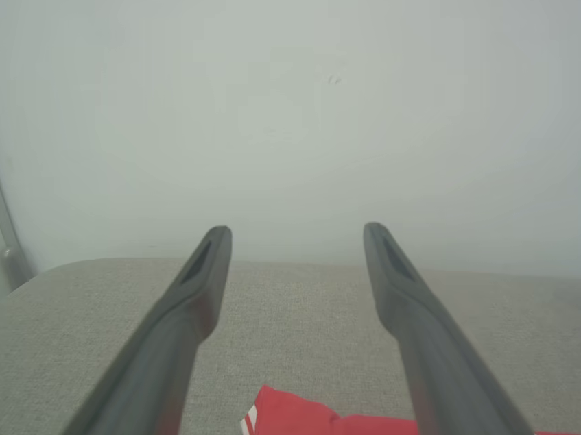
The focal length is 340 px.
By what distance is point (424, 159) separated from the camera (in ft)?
2.00

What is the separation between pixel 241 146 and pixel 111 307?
13.74 inches

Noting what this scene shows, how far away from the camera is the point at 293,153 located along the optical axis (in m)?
0.63

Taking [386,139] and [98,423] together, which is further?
[386,139]

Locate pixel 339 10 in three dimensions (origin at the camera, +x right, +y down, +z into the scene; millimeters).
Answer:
(79, -337, 530)

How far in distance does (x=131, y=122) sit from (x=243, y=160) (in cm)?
21.6

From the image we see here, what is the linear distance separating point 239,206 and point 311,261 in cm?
19.0

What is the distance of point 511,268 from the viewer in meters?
0.68

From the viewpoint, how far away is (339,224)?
676 mm

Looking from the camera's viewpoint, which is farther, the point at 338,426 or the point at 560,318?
the point at 560,318

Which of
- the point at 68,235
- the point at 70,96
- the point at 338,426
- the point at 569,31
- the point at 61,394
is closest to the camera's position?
the point at 338,426

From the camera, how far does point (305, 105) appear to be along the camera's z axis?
0.59 m

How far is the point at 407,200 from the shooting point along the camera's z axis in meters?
0.64

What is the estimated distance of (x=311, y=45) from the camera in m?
0.55

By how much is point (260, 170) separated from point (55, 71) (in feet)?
1.32

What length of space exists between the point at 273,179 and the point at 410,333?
1.942 feet

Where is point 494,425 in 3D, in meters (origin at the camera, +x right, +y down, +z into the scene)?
(0.032, 0.033, 0.051)

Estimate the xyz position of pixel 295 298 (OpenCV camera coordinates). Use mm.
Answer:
(7, 100, 423)

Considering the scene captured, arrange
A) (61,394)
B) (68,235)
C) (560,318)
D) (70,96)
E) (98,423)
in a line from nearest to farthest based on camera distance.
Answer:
(98,423) → (61,394) → (560,318) → (70,96) → (68,235)

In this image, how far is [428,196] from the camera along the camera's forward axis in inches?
25.10

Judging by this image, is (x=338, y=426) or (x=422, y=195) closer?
(x=338, y=426)

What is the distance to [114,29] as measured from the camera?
571 mm

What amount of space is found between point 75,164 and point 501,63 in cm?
81.1
